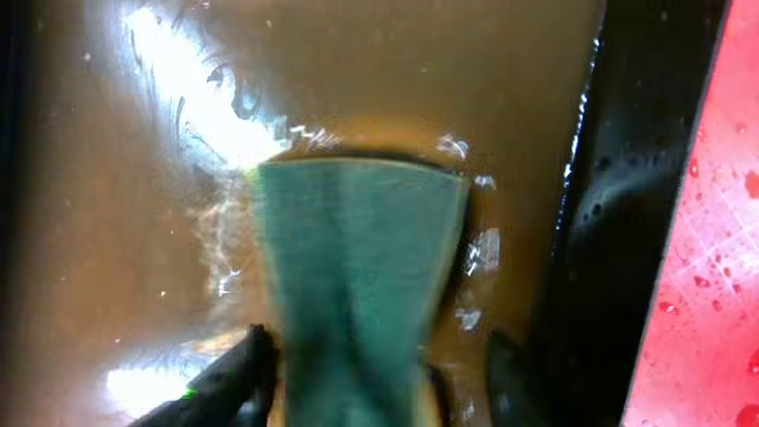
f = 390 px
how far forward along the tool axis is the green sponge at pixel <355, 273> relative to the finger tips -> ~1.0 centimeters
Distance-wise, which is closer to the fingertips: the black tray at pixel <617, 178> or the red tray at pixel <712, 295>? -> The black tray
Q: in the tool frame, how should the end effector translate to align with the green sponge at pixel <355, 273>? -> 0.5 centimeters left, then 1.7 centimeters up
